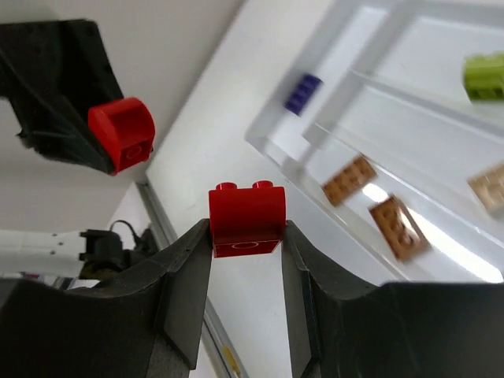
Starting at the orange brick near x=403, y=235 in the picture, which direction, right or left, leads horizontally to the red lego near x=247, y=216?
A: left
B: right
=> A: left
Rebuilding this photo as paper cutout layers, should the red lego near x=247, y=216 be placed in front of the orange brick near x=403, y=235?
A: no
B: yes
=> B: yes
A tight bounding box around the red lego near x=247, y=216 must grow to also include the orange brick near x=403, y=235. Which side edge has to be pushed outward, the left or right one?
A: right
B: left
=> A: right
